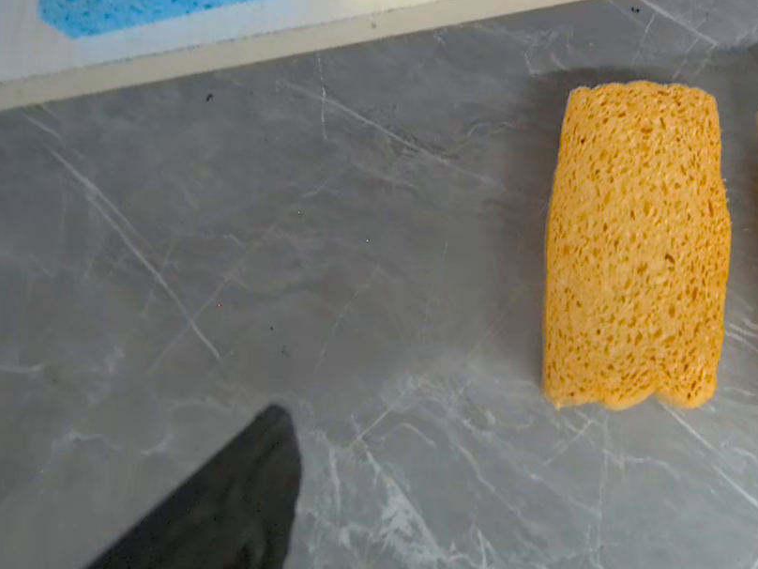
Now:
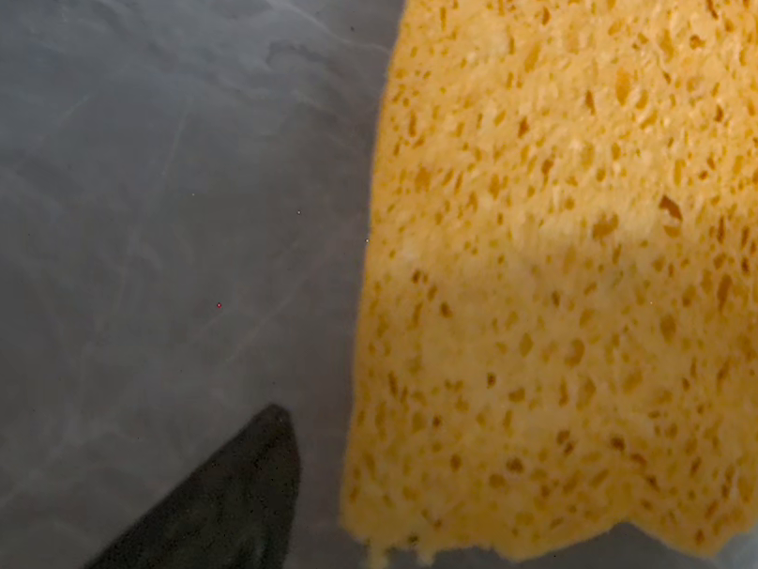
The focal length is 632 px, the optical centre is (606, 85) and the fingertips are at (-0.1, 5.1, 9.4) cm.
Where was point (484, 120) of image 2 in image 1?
[589, 225]
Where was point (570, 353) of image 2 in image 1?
[631, 321]
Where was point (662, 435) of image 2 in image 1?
[671, 354]
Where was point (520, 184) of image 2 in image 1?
[605, 251]
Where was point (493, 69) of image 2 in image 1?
[591, 203]
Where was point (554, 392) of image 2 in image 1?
[625, 337]
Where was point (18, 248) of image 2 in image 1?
[382, 300]
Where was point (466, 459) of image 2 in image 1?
[590, 364]
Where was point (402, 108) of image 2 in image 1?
[556, 222]
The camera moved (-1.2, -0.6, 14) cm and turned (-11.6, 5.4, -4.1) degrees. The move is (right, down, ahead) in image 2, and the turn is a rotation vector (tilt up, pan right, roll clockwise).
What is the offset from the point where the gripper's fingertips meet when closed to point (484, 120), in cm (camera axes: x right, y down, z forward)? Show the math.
In image 1: (589, 225)
Lens distortion: small
Corrected for the turn = (589, 225) rotated by (11.6, -5.4, 4.1) degrees = (525, 92)
Disparity in x = 525 − 484 = 41 px
Pixels from centre = 525 − 606 = -81 px
Depth = (focal length × move right − pixels from centre × move ahead) ÷ disparity = (632 × (-1.2) − (-81) × 14) ÷ 41 = (-758.4 − (-1134)) ÷ 41 = 375.6 ÷ 41 = 9.2 cm
Right of the camera = (x − centre x) × depth ÷ focal length = (484 − 606) × 9.2 ÷ 632 = -1.8 cm
Down from the camera = (y − centre y) × depth ÷ focal length = (120 − 85) × 9.2 ÷ 632 = 0.5 cm
From the fingertips = (right, down, depth) − fingertips = (-1.8, 0.5, 9.2) − (-0.1, 5.1, 9.4) = (-1.7, -4.6, -0.2) cm
Between the fingers? no
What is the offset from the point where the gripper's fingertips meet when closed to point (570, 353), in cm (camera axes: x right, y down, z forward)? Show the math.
In image 1: (631, 321)
Lens distortion: small, but non-square pixels can throw off triangulation
Estimated depth ≈ 9.3 cm
Right of the camera ≈ -0.5 cm
Down from the camera ≈ 3.7 cm
From the fingertips = (right, down, depth) − fingertips = (-0.5, 3.7, 9.3) − (-0.1, 5.1, 9.4) = (-0.4, -1.4, -0.1) cm
Between the fingers? maybe
